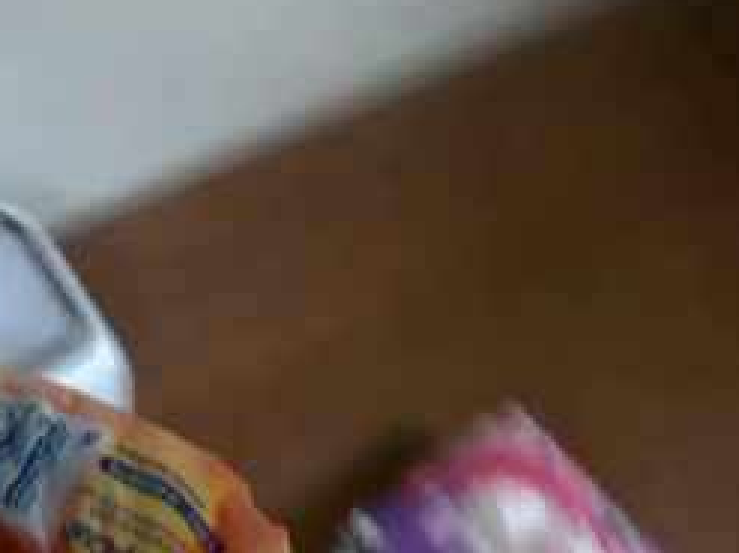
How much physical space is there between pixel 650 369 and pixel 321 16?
304 millimetres

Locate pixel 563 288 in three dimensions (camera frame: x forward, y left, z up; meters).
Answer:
(0.678, -0.123, -0.008)

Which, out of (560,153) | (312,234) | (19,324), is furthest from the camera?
(560,153)

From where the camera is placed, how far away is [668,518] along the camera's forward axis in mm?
588

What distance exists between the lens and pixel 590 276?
69.2 cm

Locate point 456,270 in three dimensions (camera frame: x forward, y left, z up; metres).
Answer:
(0.661, -0.053, 0.004)

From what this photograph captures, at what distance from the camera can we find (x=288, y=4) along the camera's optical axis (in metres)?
0.599

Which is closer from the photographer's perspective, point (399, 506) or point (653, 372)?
point (399, 506)

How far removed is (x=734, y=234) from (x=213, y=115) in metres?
0.385

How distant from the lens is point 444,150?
2.400 ft

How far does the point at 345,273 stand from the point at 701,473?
0.237m

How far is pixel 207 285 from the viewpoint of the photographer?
0.597 m

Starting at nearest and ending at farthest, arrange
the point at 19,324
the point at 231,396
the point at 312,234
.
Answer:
1. the point at 19,324
2. the point at 231,396
3. the point at 312,234

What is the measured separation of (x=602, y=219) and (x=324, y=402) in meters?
0.269

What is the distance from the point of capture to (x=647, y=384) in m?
0.646

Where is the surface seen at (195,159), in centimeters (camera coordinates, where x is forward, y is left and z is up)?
(65.1, 11.8, 7.9)

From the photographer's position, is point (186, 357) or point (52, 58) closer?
point (52, 58)

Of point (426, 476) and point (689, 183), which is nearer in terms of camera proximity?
point (426, 476)

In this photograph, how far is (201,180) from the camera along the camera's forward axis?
0.649 metres

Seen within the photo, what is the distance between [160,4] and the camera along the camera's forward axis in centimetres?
51.3

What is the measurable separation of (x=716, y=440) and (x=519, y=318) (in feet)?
0.438

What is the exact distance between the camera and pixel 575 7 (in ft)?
2.926

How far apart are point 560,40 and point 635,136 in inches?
4.47
